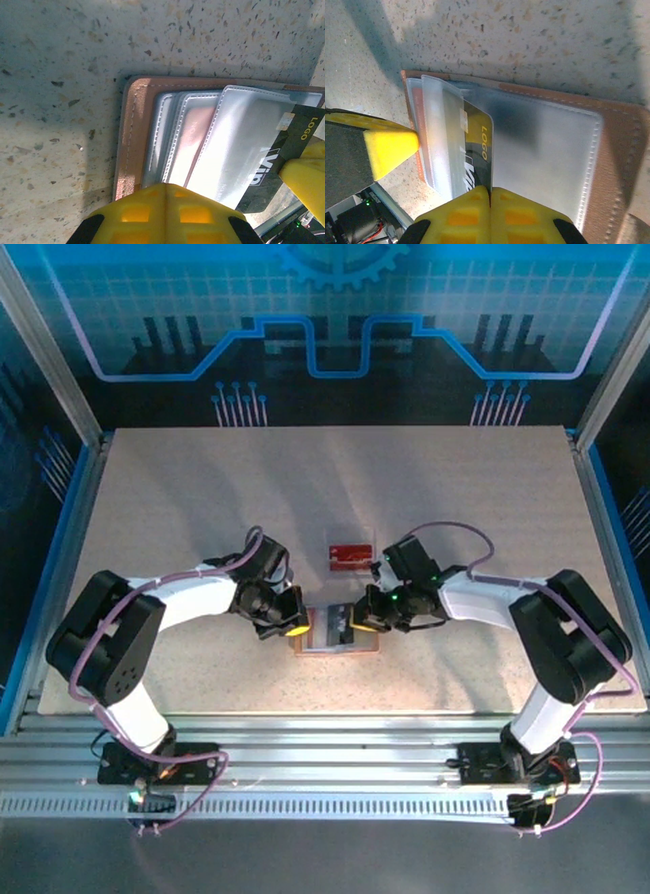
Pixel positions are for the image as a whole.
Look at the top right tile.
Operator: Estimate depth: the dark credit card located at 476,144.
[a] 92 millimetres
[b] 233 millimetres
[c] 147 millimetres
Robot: [a] 92 millimetres
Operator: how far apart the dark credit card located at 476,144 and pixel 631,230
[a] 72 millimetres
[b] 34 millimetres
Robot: [a] 72 millimetres
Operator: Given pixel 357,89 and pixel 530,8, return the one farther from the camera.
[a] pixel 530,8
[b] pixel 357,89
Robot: [b] pixel 357,89
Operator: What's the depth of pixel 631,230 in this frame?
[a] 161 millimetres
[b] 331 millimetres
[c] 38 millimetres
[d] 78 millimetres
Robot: [d] 78 millimetres
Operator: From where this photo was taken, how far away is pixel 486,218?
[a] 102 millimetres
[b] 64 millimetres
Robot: [b] 64 millimetres
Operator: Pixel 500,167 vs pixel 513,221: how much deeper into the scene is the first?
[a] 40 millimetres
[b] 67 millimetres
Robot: [a] 40 millimetres
